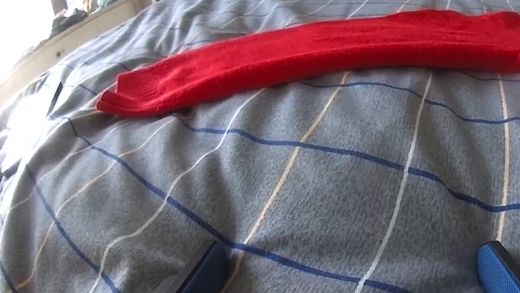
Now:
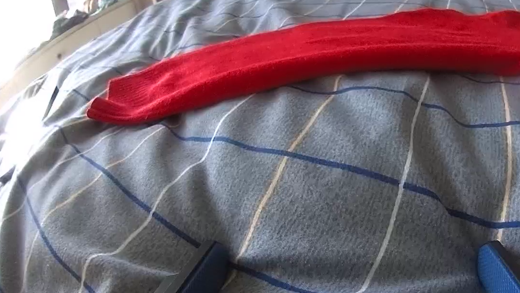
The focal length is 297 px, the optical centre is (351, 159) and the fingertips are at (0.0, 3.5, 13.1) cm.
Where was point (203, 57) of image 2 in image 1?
[213, 53]
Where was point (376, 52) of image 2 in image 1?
[381, 50]
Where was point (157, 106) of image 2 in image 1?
[169, 99]
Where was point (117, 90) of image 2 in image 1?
[126, 84]
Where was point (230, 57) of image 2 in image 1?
[240, 53]
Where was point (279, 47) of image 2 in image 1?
[287, 44]
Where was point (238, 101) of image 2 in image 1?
[250, 95]
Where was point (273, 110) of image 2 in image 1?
[284, 105]
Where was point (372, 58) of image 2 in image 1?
[378, 55]
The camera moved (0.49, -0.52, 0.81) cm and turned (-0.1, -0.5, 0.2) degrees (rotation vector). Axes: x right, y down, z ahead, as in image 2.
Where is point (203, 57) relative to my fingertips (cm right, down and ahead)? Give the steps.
Same point in image 1: (213, 53)
Lens distortion: too large to triangulate
Depth ≈ 20.6 cm
Right of the camera ≈ -11.8 cm
Down from the camera ≈ -8.1 cm
Offset = (right, down, depth) − fingertips = (-11.8, -8.1, 20.6) − (0.0, 3.5, 13.1) = (-11.8, -11.6, 7.5) cm
Would the fingertips close on that exact spot? no
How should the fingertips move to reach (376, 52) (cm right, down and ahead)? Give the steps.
Same point in image 1: (381, 50)
Lens distortion: small
Without the rotation = (381, 50) rotated by (0.1, 0.5, -0.2) degrees = (383, 49)
Shift in x = 383 − 376 = 7 px, too small to triangulate
Depth ≈ 16.3 cm
Right of the camera ≈ 1.5 cm
Down from the camera ≈ -6.2 cm
Offset = (right, down, depth) − fingertips = (1.5, -6.2, 16.3) − (0.0, 3.5, 13.1) = (1.5, -9.7, 3.2) cm
Would the fingertips close on that exact spot? no
